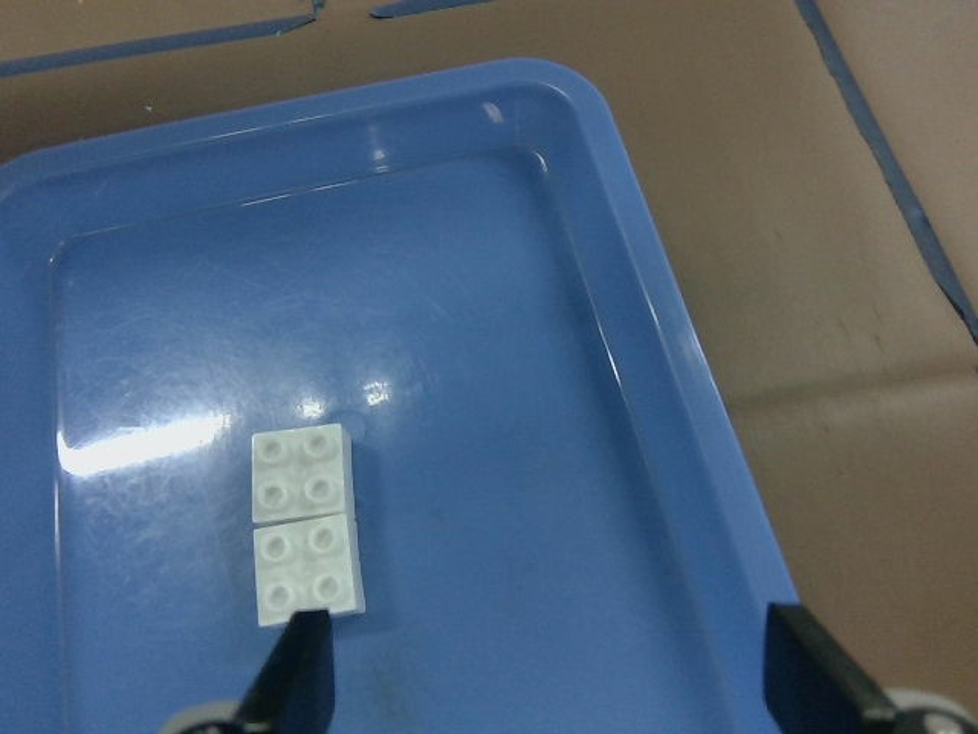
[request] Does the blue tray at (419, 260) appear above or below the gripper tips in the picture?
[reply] above
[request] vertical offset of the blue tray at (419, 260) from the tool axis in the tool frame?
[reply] up by 92 millimetres
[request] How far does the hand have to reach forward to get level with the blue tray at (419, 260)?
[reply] 183 millimetres
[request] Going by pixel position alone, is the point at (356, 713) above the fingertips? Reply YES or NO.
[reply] NO
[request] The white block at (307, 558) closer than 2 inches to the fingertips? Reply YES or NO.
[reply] NO
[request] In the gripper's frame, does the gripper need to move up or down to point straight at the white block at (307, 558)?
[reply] down
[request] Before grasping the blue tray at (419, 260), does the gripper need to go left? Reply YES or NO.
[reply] YES
